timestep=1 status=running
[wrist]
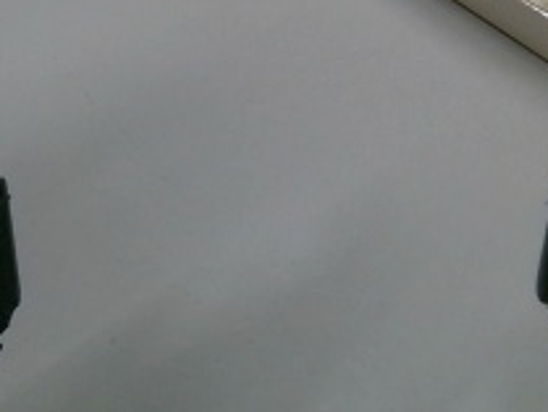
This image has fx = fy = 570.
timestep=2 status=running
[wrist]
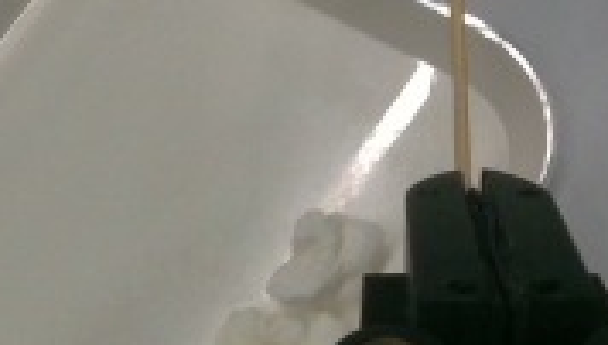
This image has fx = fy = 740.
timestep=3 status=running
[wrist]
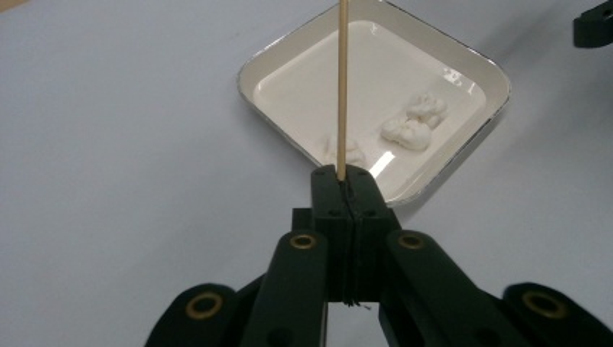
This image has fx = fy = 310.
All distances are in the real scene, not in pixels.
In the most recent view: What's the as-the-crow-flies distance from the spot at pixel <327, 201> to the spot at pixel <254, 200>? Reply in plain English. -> Around 0.113 m, point to point.
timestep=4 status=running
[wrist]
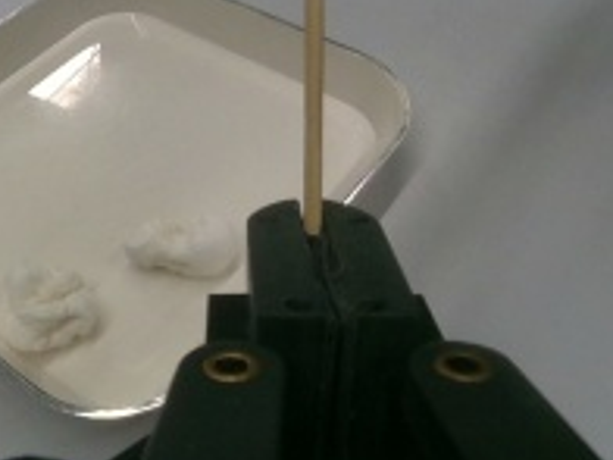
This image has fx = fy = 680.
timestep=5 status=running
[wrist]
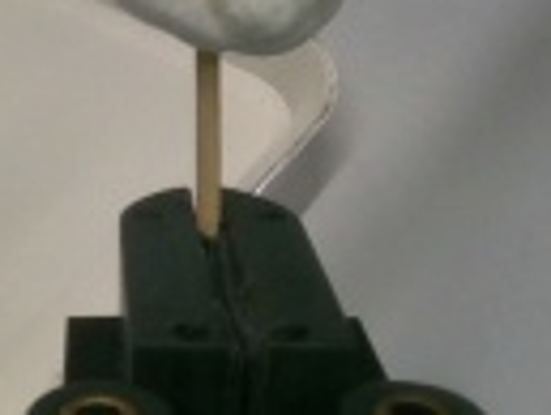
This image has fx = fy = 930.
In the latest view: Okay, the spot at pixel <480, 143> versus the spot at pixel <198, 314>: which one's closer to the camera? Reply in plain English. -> Going with the spot at pixel <198, 314>.
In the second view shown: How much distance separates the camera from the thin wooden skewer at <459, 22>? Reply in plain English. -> It's roughly 0.172 m from the lens.
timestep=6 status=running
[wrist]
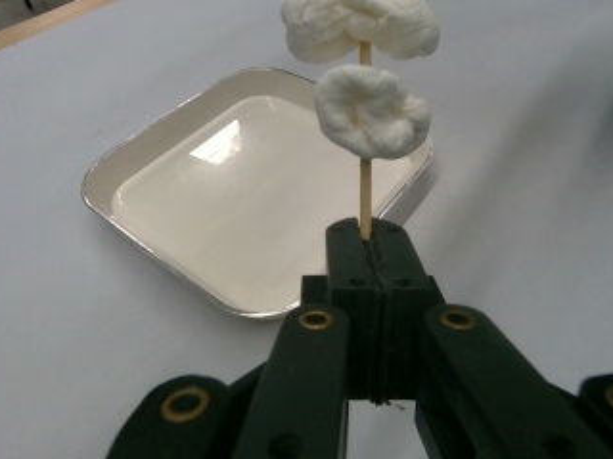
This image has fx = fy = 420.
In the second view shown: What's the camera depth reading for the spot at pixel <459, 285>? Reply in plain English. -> I'd say 0.080 m.
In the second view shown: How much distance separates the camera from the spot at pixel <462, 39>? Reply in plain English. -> Maybe 0.175 m.
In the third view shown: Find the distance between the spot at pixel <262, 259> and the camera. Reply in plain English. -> 0.177 m from the camera.
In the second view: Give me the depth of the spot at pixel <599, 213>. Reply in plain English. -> The spot at pixel <599, 213> sits about 0.174 m away.
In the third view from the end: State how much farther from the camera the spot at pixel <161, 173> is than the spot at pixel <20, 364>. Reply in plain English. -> Roughly 0.049 m.
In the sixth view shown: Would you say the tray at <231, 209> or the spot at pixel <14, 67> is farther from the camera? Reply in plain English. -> The spot at pixel <14, 67> is deeper.
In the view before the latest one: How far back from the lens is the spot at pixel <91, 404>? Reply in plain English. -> The camera is 0.074 m from the spot at pixel <91, 404>.
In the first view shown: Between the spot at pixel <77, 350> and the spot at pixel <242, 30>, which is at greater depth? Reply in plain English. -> That would be the spot at pixel <242, 30>.
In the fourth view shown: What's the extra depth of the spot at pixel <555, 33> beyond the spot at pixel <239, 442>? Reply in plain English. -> 0.212 m, approximately.
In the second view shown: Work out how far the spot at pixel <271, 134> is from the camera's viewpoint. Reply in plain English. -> 0.189 m or so.
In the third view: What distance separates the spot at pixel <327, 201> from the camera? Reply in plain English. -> It's roughly 0.088 m from the lens.
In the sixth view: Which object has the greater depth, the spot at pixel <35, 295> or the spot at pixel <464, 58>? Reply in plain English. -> The spot at pixel <464, 58> is further away.
